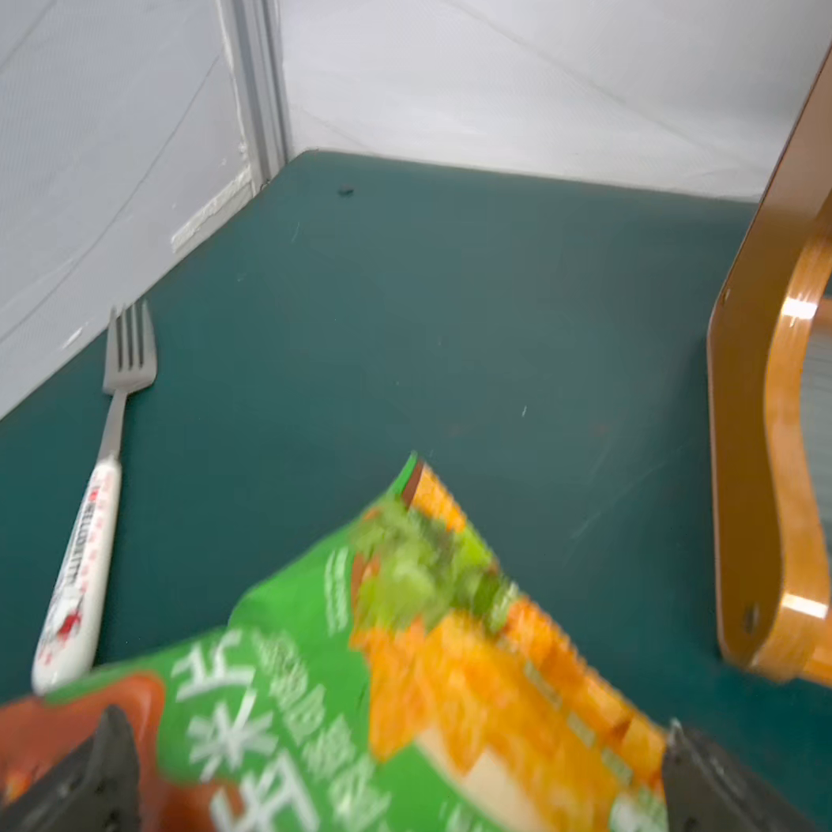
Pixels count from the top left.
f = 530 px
Determine the lateral and vertical displacement of the end effector required to align it with the green snack packet in the gripper frame. (in m)
Answer: 0.000 m to the right, 0.009 m down
